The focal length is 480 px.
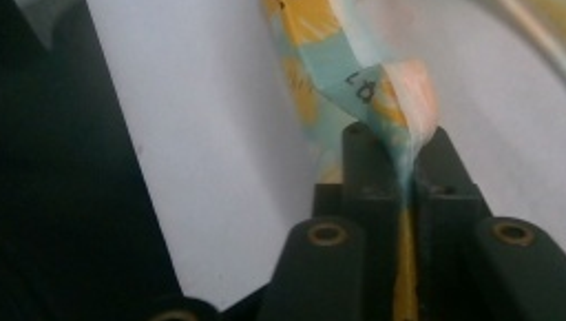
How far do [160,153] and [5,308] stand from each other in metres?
0.075

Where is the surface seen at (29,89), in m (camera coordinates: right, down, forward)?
(-0.104, -0.030, 0.213)

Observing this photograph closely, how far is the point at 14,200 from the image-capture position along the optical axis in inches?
7.97

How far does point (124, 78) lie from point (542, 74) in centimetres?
15.9

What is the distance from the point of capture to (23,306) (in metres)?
0.183

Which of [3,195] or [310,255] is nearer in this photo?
[310,255]

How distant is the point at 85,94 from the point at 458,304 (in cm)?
17.7

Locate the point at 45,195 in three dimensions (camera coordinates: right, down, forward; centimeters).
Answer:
(-9.0, 1.3, 19.9)

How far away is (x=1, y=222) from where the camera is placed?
0.199m

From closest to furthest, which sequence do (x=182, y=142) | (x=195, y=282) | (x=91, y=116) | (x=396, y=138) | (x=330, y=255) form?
1. (x=330, y=255)
2. (x=396, y=138)
3. (x=195, y=282)
4. (x=182, y=142)
5. (x=91, y=116)

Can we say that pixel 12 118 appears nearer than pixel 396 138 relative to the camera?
No

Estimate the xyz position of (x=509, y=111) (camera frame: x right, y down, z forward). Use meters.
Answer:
(0.077, -0.016, 0.154)

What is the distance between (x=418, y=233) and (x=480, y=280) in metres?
0.015

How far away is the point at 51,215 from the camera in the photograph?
19.4 centimetres

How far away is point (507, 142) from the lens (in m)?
0.151

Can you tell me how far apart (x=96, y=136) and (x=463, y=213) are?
164mm

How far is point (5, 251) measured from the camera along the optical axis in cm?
19.3

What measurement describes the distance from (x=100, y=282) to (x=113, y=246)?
13mm

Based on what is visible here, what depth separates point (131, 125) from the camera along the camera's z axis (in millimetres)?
190

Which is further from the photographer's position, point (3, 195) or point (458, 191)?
point (3, 195)

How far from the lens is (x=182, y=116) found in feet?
0.611

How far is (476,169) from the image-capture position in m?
0.150

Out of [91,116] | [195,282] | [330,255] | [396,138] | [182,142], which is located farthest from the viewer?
[91,116]
